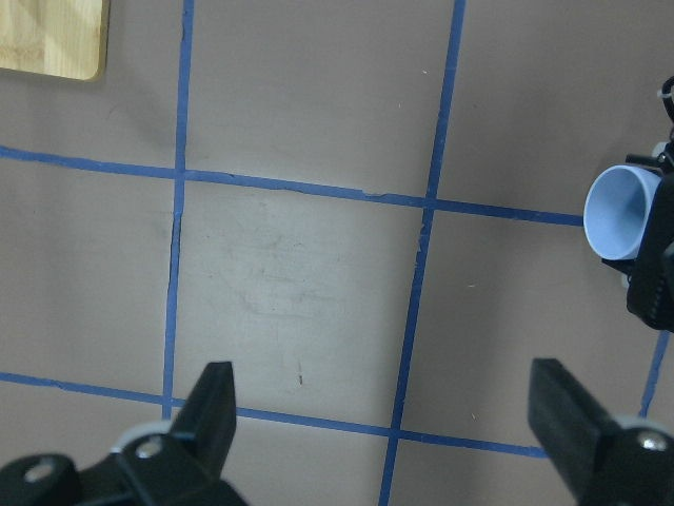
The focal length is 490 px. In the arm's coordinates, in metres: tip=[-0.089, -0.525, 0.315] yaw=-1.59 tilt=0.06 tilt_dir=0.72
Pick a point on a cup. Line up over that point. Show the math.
Cup: at (618, 200)
Going straight down, the gripper lands at: (379, 239)
Error right in the picture ≈ 0.206 m
Error up in the picture ≈ 0.035 m
Picture right, in the arm's axes = (cos(yaw), sin(yaw)) = (cos(-1.59), sin(-1.59)) = (-0.019, -1.000)
Picture up, in the arm's axes = (-sin(yaw), cos(yaw)) = (1.000, -0.019)
Move = error right × picture right + error up × picture up = 0.206 × (-0.019, -1.000) + 0.035 × (1.000, -0.019) = (0.031, -0.207) m
Goal = tip + move = (-0.089, -0.525) + (0.031, -0.207) = (-0.058, -0.732) m
Distance to move = √(0.031² + (-0.207)²) = 0.209 m
Lined up already (within 0.02 m)? 0.209 ≥ 0.02, so no
